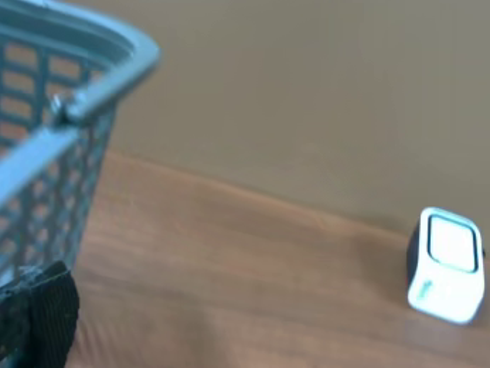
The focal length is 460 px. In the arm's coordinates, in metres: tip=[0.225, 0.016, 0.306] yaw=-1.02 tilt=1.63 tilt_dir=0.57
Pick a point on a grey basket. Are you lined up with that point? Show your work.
Grey basket: pixel (0, 70)
Where the gripper would land if lowered vertically: below the image
Offset right in the image ≈ -0.227 m
Offset up in the image ≈ 0.274 m
Image right, in the arm's axes = (cos(yaw), sin(yaw)) = (cos(-1.02), sin(-1.02)) = (0.523, -0.852)
Image up, in the arm's axes = (-sin(yaw), cos(yaw)) = (0.852, 0.523)
Move = offset right * image right + offset up * image up = -0.227 * (0.523, -0.852) + 0.274 * (0.852, 0.523) = (0.115, 0.337) m
Target = tip + move = (0.225, 0.016) + (0.115, 0.337) = (0.340, 0.353) m
Distance to move = sqrt(0.115^2 + 0.337^2) = 0.356 m
Lined up (within 0.02 m)? 0.356 >= 0.02, so no
